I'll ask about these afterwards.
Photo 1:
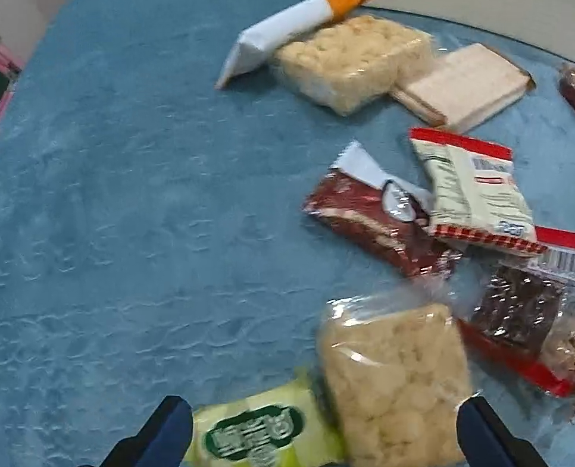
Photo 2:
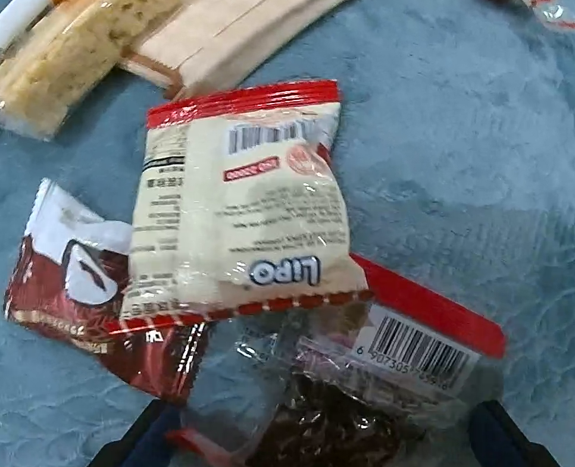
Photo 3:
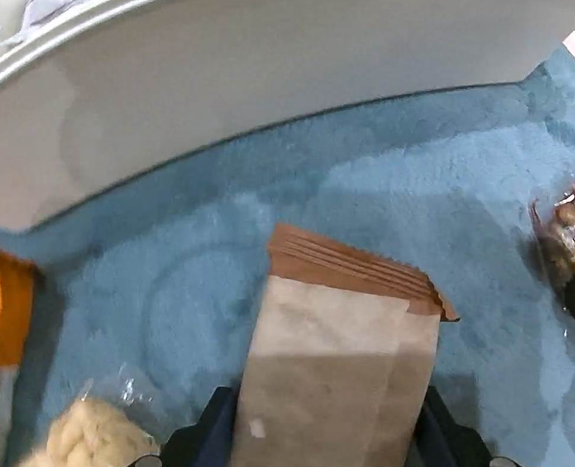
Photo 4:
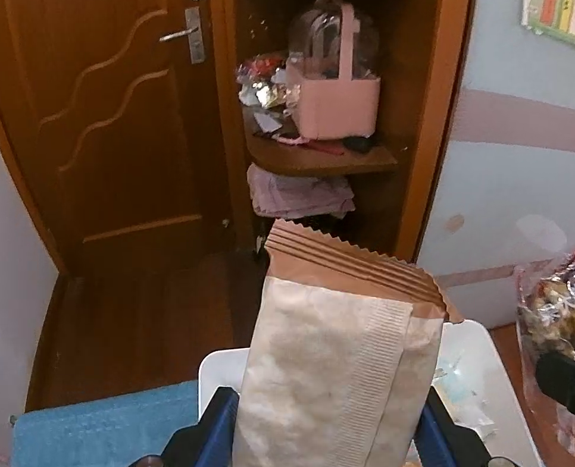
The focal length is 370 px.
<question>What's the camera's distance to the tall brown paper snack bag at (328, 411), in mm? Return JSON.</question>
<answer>{"estimate_mm": 90}</answer>
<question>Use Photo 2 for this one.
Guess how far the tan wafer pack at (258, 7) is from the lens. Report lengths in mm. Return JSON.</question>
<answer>{"estimate_mm": 153}</answer>
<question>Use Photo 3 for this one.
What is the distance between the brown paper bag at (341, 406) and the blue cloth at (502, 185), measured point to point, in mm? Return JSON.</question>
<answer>{"estimate_mm": 113}</answer>
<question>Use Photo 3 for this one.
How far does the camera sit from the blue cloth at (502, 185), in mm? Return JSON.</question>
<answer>{"estimate_mm": 136}</answer>
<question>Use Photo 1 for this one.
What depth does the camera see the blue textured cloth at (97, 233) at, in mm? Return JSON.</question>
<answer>{"estimate_mm": 226}</answer>
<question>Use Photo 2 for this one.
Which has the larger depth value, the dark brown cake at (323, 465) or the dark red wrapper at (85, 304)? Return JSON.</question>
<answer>{"estimate": "dark red wrapper"}</answer>
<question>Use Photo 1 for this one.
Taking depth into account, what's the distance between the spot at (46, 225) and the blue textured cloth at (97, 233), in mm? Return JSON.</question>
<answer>{"estimate_mm": 51}</answer>
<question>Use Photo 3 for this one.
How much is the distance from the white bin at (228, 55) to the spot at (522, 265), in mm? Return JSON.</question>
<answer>{"estimate_mm": 129}</answer>
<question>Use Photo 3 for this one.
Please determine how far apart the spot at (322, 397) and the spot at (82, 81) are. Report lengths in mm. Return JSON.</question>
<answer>{"estimate_mm": 107}</answer>
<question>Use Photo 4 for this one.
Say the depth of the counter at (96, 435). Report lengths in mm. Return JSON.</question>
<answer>{"estimate_mm": 350}</answer>
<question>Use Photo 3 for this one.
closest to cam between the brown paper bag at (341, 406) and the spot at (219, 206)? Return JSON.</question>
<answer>{"estimate": "brown paper bag at (341, 406)"}</answer>
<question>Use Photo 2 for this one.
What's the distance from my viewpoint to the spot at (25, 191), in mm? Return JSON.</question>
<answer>{"estimate_mm": 155}</answer>
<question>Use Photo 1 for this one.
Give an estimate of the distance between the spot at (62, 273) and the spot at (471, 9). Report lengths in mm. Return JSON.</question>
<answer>{"estimate_mm": 407}</answer>
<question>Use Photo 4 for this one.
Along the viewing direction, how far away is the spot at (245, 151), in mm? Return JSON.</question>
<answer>{"estimate_mm": 1265}</answer>
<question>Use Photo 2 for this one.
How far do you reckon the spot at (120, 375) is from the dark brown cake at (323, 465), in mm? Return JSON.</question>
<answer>{"estimate_mm": 82}</answer>
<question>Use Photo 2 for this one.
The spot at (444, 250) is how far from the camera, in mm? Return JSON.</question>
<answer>{"estimate_mm": 132}</answer>
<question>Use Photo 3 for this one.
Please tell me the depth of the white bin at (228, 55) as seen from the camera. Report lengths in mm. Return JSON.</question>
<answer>{"estimate_mm": 96}</answer>
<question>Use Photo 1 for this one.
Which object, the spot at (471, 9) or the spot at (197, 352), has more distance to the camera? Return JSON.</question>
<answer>{"estimate": "spot at (471, 9)"}</answer>
